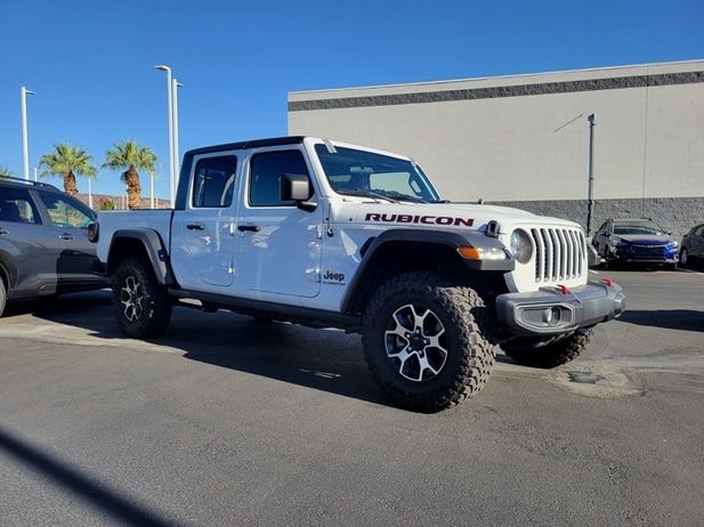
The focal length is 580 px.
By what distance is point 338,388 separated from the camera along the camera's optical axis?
185 inches

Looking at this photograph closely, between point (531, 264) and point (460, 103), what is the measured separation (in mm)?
23699

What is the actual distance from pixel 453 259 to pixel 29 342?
4.91 m

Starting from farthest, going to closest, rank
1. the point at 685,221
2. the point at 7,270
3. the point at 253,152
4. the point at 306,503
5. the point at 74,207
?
the point at 685,221
the point at 74,207
the point at 7,270
the point at 253,152
the point at 306,503

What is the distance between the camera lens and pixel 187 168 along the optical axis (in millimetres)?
6125

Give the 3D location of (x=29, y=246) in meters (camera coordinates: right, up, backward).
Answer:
(-4.15, 0.21, -7.41)

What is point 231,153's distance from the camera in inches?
223

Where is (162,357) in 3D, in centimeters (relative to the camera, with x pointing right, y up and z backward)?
(-186, -93, -569)

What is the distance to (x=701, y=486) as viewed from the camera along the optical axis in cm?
302

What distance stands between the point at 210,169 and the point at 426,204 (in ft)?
8.35

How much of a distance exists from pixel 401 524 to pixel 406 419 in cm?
132

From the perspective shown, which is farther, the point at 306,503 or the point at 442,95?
the point at 442,95

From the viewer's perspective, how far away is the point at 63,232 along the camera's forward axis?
795 centimetres

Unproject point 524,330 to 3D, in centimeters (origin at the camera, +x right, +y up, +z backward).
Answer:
(109, -42, -368)

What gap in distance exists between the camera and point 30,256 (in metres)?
7.41

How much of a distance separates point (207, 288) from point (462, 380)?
9.61ft

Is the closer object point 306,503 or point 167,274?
point 306,503

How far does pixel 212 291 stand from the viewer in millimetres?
5656

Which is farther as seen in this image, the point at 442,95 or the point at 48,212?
the point at 442,95

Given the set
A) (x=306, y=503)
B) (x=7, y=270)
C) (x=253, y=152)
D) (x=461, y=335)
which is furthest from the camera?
(x=7, y=270)

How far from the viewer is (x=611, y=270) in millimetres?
16550

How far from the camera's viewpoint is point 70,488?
297 cm

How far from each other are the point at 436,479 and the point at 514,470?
1.50 ft
